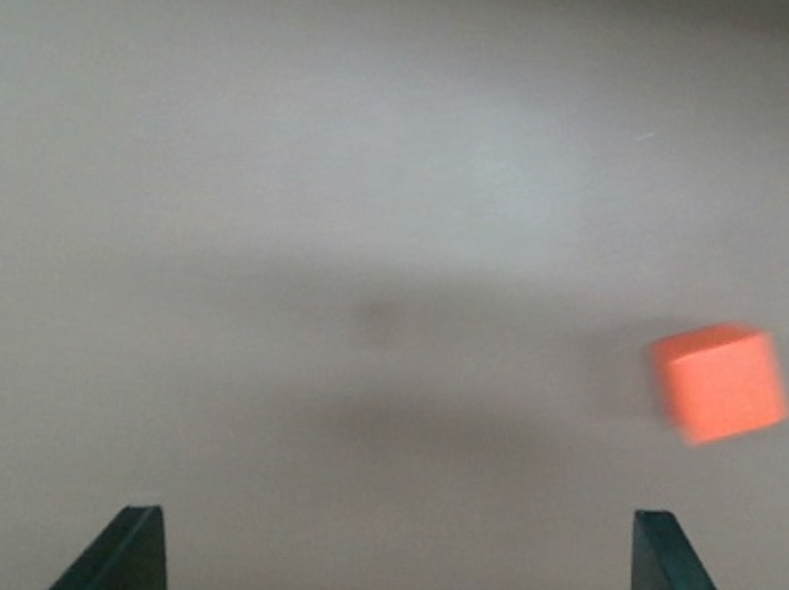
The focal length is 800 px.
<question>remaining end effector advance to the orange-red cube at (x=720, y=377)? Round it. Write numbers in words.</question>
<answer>Twenty-six centimetres</answer>
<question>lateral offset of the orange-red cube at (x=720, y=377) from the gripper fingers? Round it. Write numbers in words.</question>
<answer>Sixteen centimetres right</answer>
